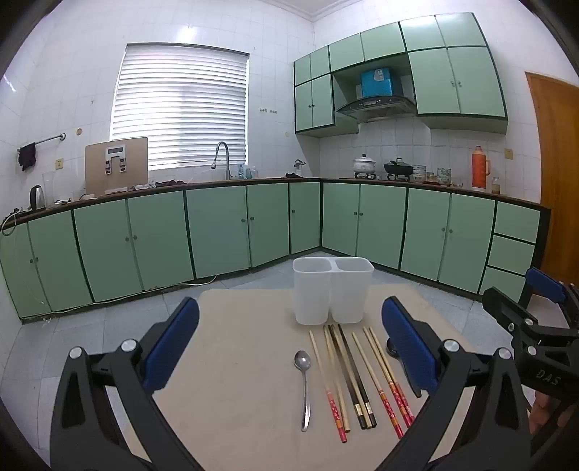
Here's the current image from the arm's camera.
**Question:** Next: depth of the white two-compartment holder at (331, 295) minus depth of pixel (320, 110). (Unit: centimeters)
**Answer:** -176.3

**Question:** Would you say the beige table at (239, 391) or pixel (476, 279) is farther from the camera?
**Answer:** pixel (476, 279)

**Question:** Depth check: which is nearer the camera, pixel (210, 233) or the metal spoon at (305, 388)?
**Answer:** metal spoon at (305, 388)

